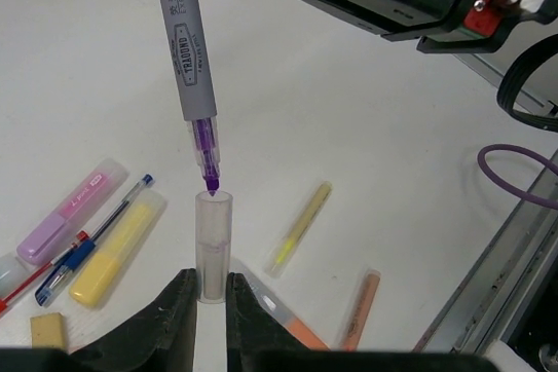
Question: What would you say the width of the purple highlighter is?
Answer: I'd put it at 2.5 cm.

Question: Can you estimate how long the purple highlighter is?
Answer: Roughly 12.1 cm.

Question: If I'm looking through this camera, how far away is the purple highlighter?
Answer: The depth is 34.1 cm.

